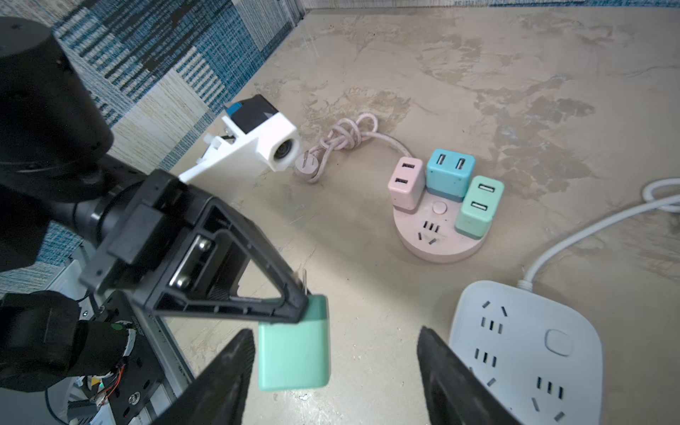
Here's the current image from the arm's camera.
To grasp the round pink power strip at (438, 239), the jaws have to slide right.
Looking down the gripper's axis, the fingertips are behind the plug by 0.025 m.
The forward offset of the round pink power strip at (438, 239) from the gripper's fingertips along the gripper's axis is 0.147 m.
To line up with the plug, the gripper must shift left.
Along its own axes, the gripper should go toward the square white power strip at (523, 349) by 0.151 m right and 0.092 m down.
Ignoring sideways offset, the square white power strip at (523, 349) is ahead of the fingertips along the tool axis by 0.060 m.
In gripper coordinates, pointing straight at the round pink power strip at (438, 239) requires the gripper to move down.
